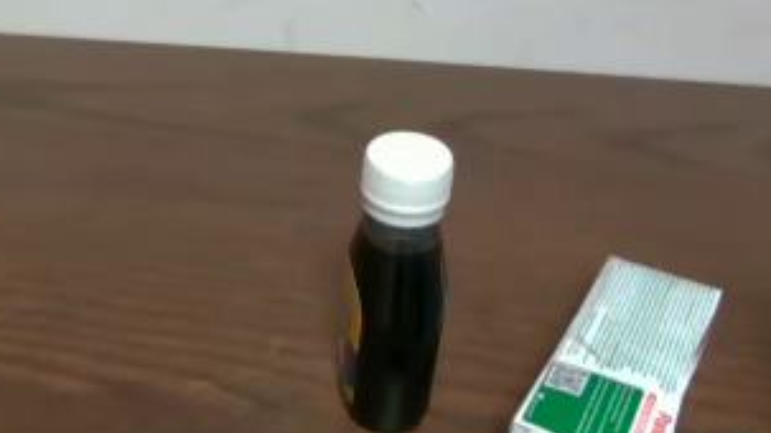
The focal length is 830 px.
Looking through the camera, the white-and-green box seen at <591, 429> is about 284 millimetres away.
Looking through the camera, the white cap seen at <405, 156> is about 269 millimetres away.
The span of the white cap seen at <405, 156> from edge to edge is 29 millimetres.
